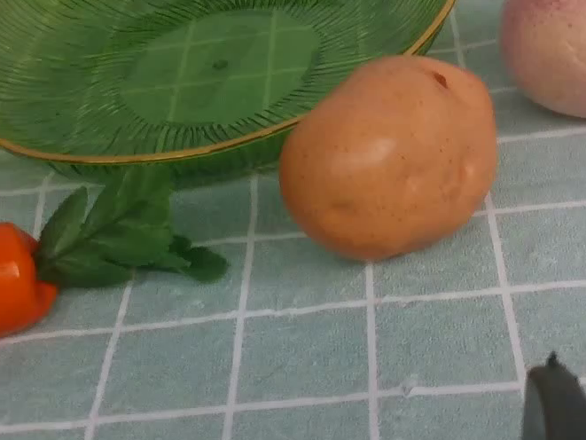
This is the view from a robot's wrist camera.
| the potato at x=386, y=154 width estimate | 8.6cm |
